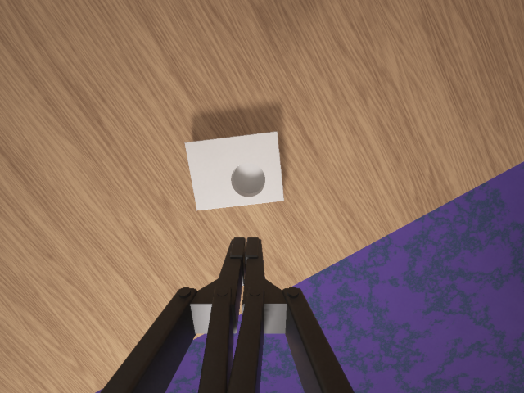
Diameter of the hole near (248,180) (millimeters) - 35 mm
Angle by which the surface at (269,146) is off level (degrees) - 0 deg
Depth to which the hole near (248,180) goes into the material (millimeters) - 19 mm
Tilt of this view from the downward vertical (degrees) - 12 deg
